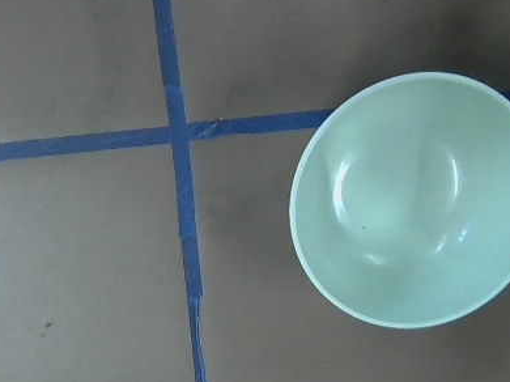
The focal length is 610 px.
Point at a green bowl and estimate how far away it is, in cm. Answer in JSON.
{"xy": [419, 199], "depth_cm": 36.8}
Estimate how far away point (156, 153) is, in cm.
36.0
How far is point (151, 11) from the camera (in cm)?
33.9
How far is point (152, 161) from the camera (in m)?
0.361
